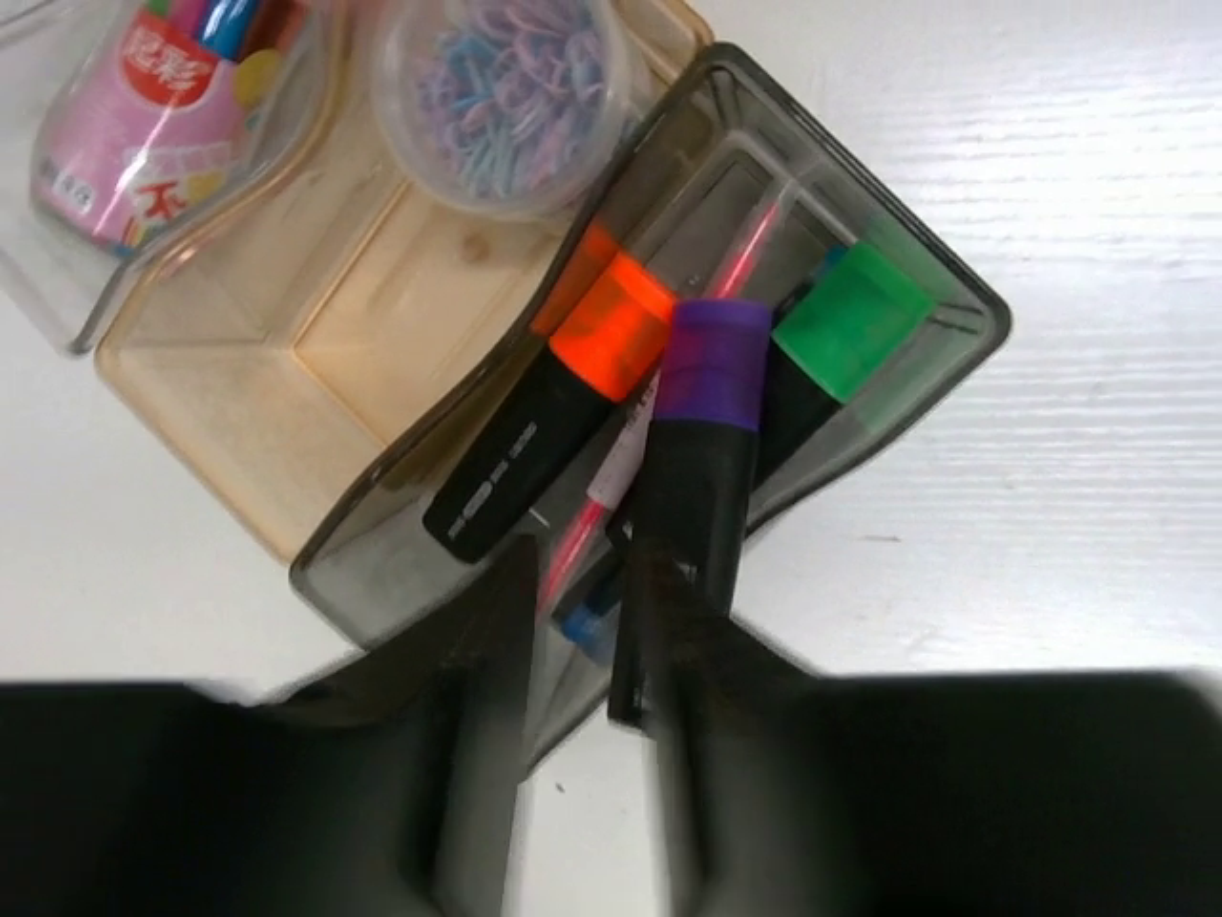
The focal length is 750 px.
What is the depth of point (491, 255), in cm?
22.8
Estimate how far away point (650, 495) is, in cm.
18.1
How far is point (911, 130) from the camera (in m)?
0.192
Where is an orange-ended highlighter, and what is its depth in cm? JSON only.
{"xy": [596, 358], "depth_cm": 20.7}
